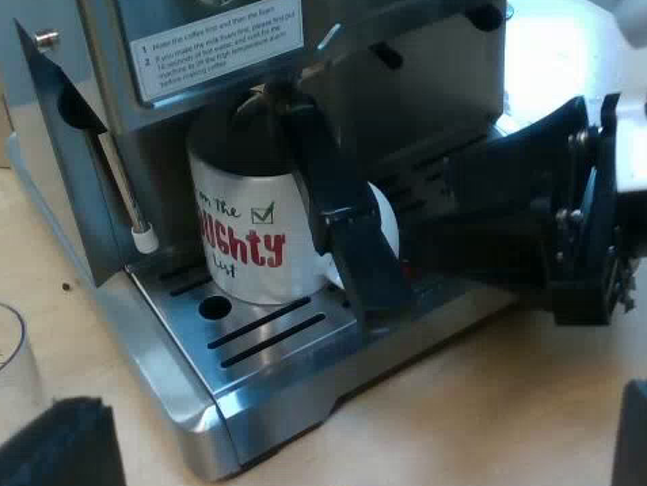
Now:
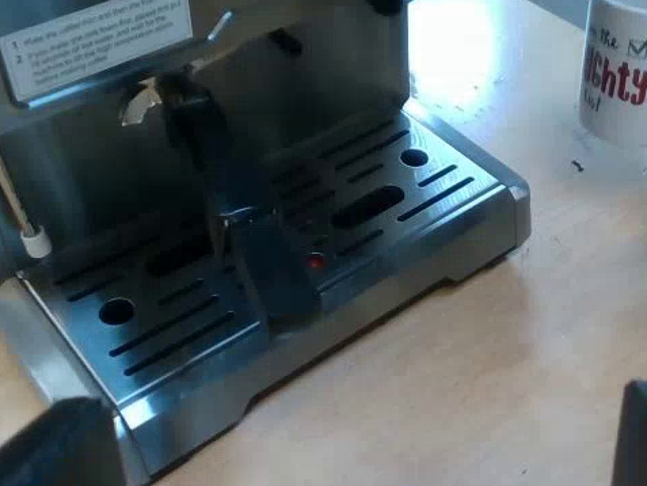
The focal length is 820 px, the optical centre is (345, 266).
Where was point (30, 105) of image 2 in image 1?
[155, 105]
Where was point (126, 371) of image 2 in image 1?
[223, 363]
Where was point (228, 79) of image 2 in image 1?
[329, 90]
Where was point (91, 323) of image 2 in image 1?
[191, 317]
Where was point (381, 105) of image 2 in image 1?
[475, 119]
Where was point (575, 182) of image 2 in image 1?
out of view
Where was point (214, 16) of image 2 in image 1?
[325, 28]
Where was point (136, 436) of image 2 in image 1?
[229, 426]
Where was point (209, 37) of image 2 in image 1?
[319, 47]
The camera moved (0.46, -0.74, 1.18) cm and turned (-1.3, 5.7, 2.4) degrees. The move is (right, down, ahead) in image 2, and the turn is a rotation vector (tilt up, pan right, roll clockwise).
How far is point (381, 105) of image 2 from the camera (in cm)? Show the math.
Same point in image 1: (475, 119)
Lens distortion: small
Corrected for the turn = (475, 119) rotated by (1.3, -5.7, -2.4) degrees = (386, 98)
Shift in y = 98 − 105 = -7 px, too small to triangulate
Estimated depth ≈ 58.3 cm
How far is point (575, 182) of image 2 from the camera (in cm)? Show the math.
Same point in image 1: out of view, so can't triangulate
Estimated depth ≈ 62.5 cm
